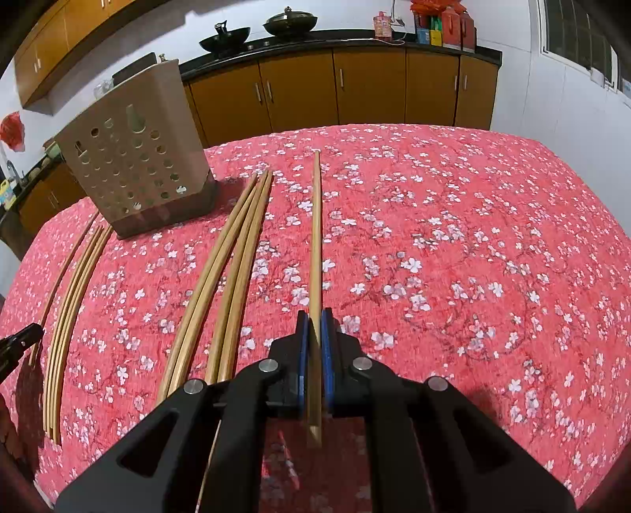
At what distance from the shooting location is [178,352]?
0.119m

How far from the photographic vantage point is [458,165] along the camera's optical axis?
0.739 ft

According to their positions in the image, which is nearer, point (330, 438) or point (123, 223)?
point (330, 438)

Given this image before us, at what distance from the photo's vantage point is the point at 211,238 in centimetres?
18.4

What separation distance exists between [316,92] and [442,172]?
1153mm

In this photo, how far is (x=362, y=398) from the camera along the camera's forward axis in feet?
0.197

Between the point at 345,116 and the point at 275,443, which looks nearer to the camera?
the point at 275,443

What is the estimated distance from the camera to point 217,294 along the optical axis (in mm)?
147

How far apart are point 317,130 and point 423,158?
0.495 feet

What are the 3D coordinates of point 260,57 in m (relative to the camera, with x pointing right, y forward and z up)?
(-0.270, 0.873, 0.975)

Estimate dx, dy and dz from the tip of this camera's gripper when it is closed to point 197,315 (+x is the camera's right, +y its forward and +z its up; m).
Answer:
(-0.072, 0.003, 0.000)

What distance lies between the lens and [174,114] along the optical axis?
0.141 meters

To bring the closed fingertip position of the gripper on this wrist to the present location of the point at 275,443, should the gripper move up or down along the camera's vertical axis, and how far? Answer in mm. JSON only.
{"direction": "down", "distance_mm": 51}

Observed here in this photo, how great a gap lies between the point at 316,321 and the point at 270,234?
0.261 ft

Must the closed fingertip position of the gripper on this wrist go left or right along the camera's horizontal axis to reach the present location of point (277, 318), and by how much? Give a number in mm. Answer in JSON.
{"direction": "left", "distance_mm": 22}

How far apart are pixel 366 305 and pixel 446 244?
76mm

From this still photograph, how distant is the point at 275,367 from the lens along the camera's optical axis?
7.0 centimetres

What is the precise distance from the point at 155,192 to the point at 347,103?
1.271 m

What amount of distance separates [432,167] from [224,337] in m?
0.245

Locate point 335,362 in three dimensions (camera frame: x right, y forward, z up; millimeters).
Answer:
(7, 73, -34)

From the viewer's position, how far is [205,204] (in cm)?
20.2

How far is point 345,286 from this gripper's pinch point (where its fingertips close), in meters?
0.028

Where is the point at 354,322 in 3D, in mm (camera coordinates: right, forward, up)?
(21, 126, -35)

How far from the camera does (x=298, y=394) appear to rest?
2.40 inches

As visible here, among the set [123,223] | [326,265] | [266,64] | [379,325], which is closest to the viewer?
[379,325]

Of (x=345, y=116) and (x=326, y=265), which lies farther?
(x=345, y=116)

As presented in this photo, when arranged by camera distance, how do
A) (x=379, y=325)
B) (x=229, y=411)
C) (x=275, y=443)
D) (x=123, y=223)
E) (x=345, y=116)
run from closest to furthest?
(x=229, y=411) → (x=275, y=443) → (x=379, y=325) → (x=123, y=223) → (x=345, y=116)
